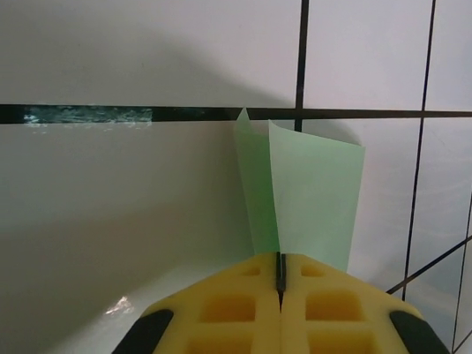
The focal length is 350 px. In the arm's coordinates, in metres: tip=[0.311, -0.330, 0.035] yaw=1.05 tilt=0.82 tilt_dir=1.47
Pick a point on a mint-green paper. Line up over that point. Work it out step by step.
Mint-green paper: at (300, 177)
Spot straight below the gripper: (225, 242)
Error right in the picture ~ 0.028 m
Error up in the picture ~ 0.018 m
Picture right, in the arm's axes = (cos(yaw), sin(yaw)) = (cos(1.05), sin(1.05)) = (0.498, 0.867)
Picture up, in the arm's axes = (-sin(yaw), cos(yaw)) = (-0.867, 0.498)
Move = error right * picture right + error up * picture up = 0.028 * (0.498, 0.867) + 0.018 * (-0.867, 0.498) = (-0.002, 0.033) m
New position = tip + move = (0.311, -0.330) + (-0.002, 0.033) = (0.309, -0.297) m
Distance to move = sqrt((-0.002)**2 + 0.033**2) = 0.033 m
Lined up already (within 0.02 m)? 0.033 >= 0.02, so no
